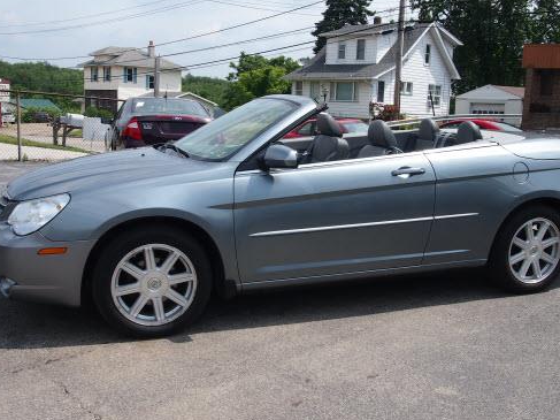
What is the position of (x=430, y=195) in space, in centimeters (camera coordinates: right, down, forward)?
(106, -10, 463)

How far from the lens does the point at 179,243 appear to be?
4011mm

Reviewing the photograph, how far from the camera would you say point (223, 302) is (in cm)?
482

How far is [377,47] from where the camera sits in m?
44.7

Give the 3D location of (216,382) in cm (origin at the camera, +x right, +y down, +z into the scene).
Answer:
(-33, 91, 347)

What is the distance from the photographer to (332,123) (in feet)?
16.5

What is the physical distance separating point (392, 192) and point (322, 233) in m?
0.59

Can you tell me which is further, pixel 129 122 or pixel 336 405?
pixel 129 122

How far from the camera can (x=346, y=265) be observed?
4461mm

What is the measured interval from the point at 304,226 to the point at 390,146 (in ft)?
3.92

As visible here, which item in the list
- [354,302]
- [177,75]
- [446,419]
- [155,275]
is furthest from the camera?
[177,75]

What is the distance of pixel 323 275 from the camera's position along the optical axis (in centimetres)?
443

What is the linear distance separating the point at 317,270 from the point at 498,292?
5.42 feet

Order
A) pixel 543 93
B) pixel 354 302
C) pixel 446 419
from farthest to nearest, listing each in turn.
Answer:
pixel 543 93 > pixel 354 302 > pixel 446 419

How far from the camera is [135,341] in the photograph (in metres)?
4.02

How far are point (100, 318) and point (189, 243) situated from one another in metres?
0.91

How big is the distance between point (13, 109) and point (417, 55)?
149ft

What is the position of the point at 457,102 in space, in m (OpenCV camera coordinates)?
(14.31, -8.64, 53.23)

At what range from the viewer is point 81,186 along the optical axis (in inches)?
159

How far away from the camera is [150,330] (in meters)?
4.02

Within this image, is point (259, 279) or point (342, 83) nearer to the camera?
point (259, 279)

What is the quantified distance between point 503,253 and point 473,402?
1873 mm
